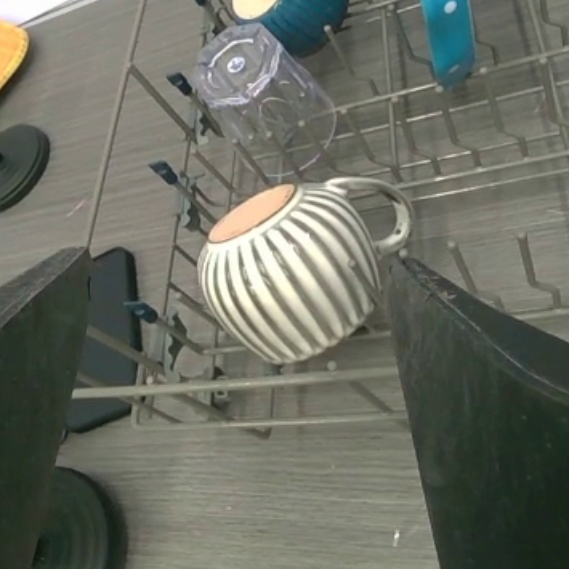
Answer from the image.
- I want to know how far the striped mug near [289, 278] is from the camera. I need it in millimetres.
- The camera is 315 mm from the striped mug near [289, 278].
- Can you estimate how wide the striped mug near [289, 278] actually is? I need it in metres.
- Probably around 0.09 m.
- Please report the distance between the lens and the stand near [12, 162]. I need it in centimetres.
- It's 69 cm away.
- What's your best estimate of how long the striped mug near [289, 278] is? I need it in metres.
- 0.13 m end to end.
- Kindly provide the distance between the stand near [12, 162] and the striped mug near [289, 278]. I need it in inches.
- That's roughly 19 in.
